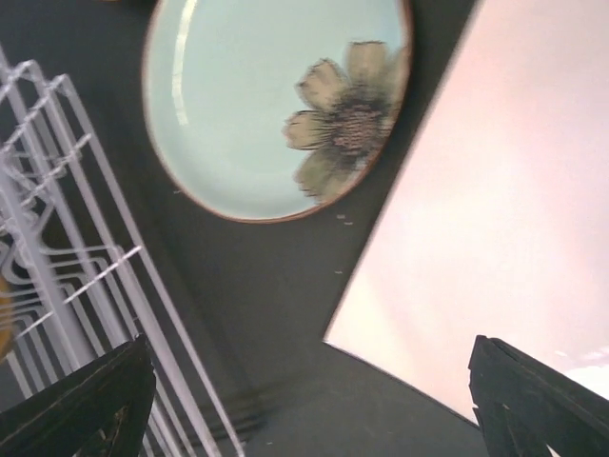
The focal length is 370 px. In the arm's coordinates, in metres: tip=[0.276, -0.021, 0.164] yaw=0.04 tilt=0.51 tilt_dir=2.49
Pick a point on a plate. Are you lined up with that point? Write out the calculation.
Plate: at (273, 100)
Going straight down, the gripper lands at: (400, 259)
Gap right in the picture ≈ -0.092 m
Gap up in the picture ≈ 0.101 m
Picture right, in the arm's axes = (cos(yaw), sin(yaw)) = (cos(0.04), sin(0.04)) = (0.999, 0.040)
Picture up, in the arm's axes = (-sin(yaw), cos(yaw)) = (-0.040, 0.999)
Move = gap right · picture right + gap up · picture up = -0.092 · (0.999, 0.040) + 0.101 · (-0.040, 0.999) = (-0.096, 0.097) m
Goal = tip + move = (0.276, -0.021) + (-0.096, 0.097) = (0.180, 0.076) m
Length of the move = √((-0.096)² + 0.097²) = 0.136 m
Lined up (within 0.02 m)? 0.136 ≥ 0.02, so no
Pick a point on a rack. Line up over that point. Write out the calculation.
Rack: at (83, 286)
Going straight down, the gripper lands at: (400, 259)
Gap right in the picture ≈ -0.325 m
Gap up in the picture ≈ -0.061 m
Picture right, in the arm's axes = (cos(yaw), sin(yaw)) = (cos(0.04), sin(0.04)) = (0.999, 0.040)
Picture up, in the arm's axes = (-sin(yaw), cos(yaw)) = (-0.040, 0.999)
Move = gap right · picture right + gap up · picture up = -0.325 · (0.999, 0.040) + (-0.061) · (-0.040, 0.999) = (-0.322, -0.074) m
Goal = tip + move = (0.276, -0.021) + (-0.322, -0.074) = (-0.046, -0.095) m
Length of the move = √((-0.322)² + (-0.074)²) = 0.330 m
Lined up before moving (within 0.02 m)? 0.330 ≥ 0.02, so no
